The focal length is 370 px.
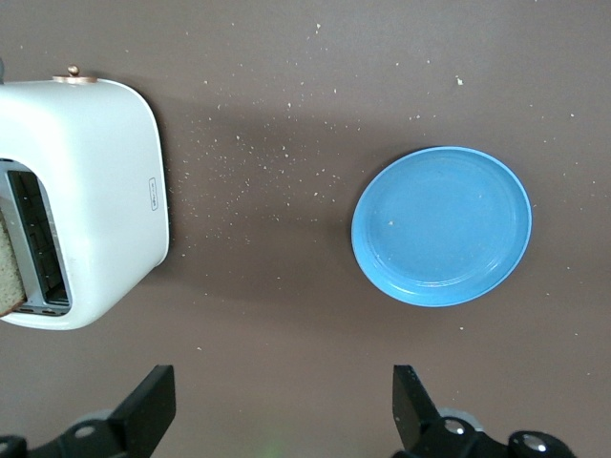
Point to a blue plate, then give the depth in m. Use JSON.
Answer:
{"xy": [440, 224], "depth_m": 0.434}

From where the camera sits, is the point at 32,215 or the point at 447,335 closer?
the point at 32,215

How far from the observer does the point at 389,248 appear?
45.2cm

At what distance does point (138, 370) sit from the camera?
0.592 m

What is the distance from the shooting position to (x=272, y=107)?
40.7 centimetres

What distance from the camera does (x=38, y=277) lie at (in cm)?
33.7

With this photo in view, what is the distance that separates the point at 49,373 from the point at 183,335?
27.0 centimetres

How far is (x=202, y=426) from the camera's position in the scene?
628mm

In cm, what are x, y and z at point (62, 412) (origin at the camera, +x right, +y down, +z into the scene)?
(-43.8, 32.0, 65.3)

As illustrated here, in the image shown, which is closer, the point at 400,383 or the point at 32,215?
the point at 400,383

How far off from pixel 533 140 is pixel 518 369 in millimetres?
320

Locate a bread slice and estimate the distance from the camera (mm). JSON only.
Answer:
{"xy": [9, 273], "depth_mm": 329}

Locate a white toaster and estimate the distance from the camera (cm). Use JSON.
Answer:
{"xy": [85, 200], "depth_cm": 30.9}

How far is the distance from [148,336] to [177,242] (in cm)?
17.6

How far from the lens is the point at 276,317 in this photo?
0.520 meters

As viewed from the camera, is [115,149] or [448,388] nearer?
[115,149]

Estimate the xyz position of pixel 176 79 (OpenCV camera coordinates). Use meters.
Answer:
(-0.146, -0.169, 0.405)

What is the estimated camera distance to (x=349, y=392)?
563mm

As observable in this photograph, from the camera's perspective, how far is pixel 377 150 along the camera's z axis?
414 mm

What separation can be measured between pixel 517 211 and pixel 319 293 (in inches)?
10.16
